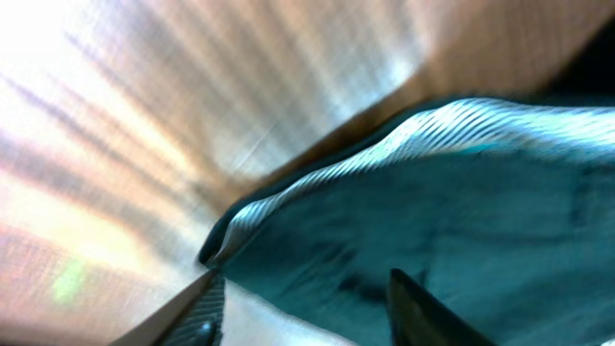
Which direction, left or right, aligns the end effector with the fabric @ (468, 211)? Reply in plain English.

For the fabric @ (468, 211), it's right.

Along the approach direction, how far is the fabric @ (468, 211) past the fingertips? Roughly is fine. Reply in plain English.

Approximately 3 cm.

